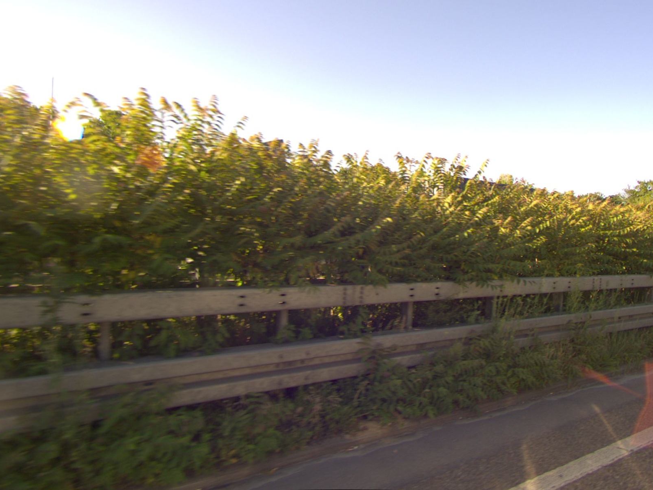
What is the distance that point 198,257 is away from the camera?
311 centimetres

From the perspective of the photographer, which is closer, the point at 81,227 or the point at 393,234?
the point at 81,227

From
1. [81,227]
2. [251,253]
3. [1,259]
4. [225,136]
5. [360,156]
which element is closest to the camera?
[1,259]

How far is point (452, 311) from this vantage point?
4.44 m

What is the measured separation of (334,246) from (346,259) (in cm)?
18

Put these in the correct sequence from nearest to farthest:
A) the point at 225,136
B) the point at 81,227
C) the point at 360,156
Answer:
the point at 81,227 < the point at 225,136 < the point at 360,156

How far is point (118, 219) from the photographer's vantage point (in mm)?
2871

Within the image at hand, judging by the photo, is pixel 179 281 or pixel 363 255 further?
pixel 363 255

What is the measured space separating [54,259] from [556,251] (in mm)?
5523

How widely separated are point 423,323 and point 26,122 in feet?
12.1

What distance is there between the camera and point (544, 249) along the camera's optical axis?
5.97m

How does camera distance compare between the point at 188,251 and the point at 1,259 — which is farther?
the point at 188,251

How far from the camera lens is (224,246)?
3262 mm

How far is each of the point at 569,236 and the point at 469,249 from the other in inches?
104

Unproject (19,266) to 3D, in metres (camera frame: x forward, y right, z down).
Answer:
(2.65, -1.94, 0.13)

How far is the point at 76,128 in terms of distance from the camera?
3.07 metres

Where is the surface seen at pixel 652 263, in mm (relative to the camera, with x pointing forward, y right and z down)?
(5881, 4986, 265)

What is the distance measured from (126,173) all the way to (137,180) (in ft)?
1.03

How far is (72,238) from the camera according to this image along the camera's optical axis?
10.1 ft

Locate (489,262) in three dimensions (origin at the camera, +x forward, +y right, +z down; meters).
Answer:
(4.65, 1.93, 0.20)

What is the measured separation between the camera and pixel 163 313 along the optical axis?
2811mm

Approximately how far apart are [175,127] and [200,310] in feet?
5.29

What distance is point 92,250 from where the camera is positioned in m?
2.69
